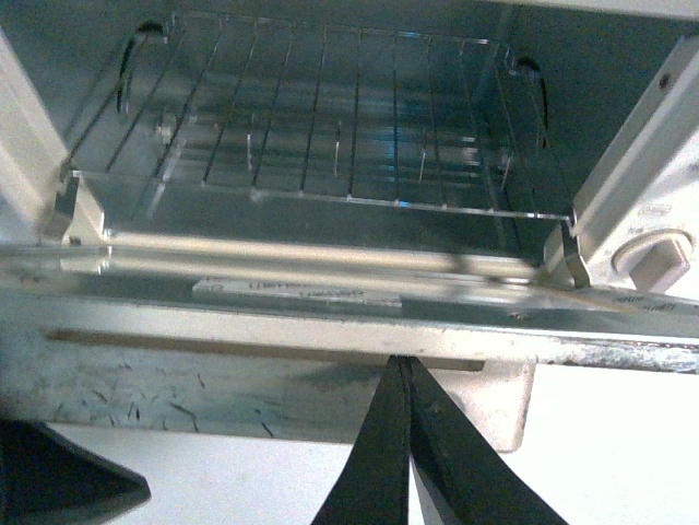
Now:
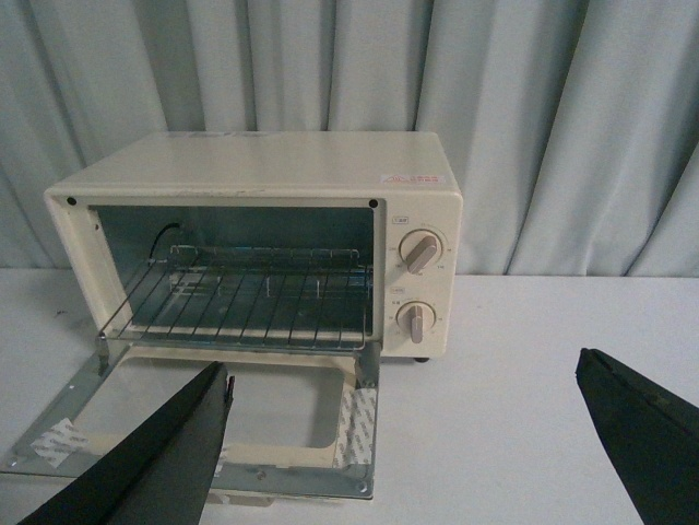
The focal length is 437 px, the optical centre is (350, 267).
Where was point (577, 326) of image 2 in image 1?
out of view
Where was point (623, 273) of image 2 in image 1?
out of view
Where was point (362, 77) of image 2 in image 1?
out of view
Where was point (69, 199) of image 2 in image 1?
out of view
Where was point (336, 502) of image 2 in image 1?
out of view
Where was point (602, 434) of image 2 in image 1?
on the gripper
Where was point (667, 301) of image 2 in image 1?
out of view
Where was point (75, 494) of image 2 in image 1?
on the gripper
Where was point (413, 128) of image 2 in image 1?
out of view
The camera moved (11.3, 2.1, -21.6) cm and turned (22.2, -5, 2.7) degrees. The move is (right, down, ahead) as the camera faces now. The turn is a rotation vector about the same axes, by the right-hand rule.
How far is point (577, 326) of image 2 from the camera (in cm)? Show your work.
Same point in image 1: out of view, so can't triangulate
Depth ≈ 53.3 cm
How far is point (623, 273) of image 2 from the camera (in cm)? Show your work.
Same point in image 1: out of view, so can't triangulate
Depth ≈ 62.4 cm
